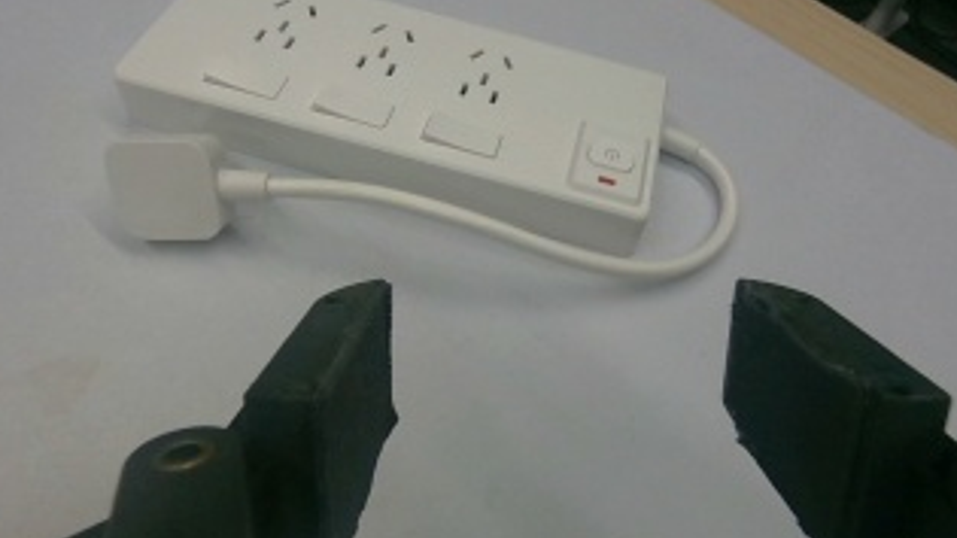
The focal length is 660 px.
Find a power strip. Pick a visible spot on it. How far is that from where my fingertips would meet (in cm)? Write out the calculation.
Where the fingertips would meet: pixel (552, 326), depth ≈ 11.2 cm
Power strip: pixel (350, 86), depth ≈ 26.6 cm
Forward = object depth − fingertip depth = 26.6 − 11.2 = 15.4 cm
Right of the fingertips ≈ -6.9 cm
Down from the fingertips ≈ -8.8 cm
Total distance = √(forward² + right² + down²) = √(15.4² + (-6.9)² + (-8.8)²) = 19.0 cm
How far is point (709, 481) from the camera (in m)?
0.219
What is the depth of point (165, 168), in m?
0.224
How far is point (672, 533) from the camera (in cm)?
20.8
